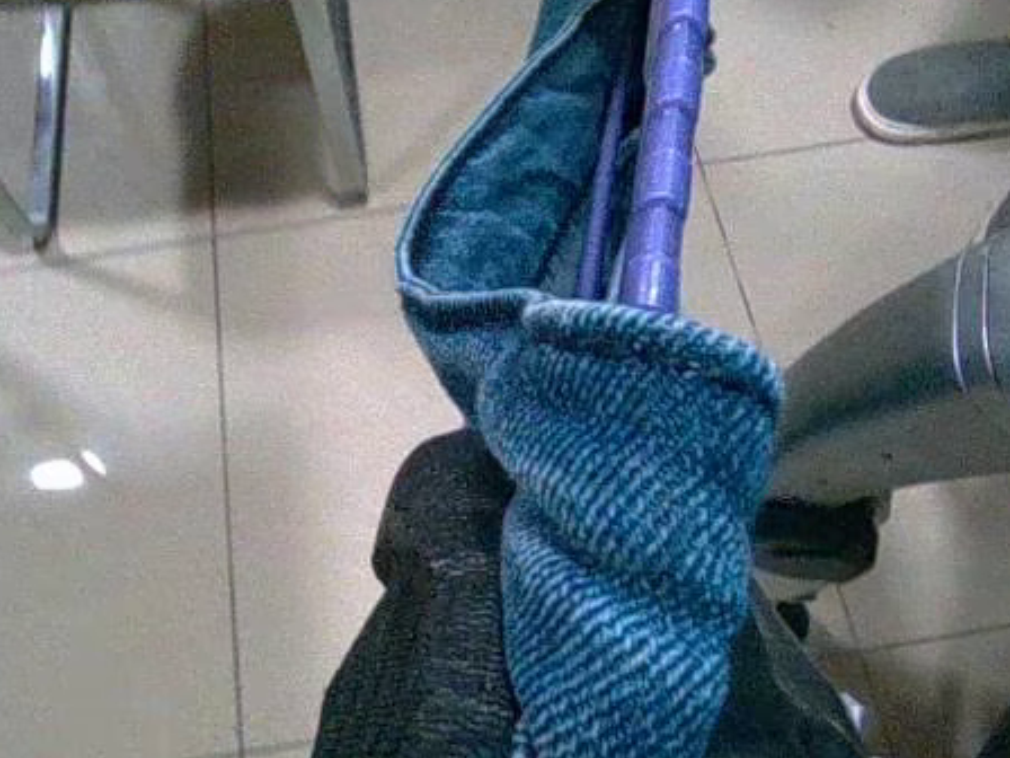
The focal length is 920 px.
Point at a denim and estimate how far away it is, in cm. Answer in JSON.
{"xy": [630, 418], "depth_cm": 5.7}
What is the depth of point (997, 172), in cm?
105.6
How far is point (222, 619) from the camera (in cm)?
85.8
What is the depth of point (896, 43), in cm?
114.2
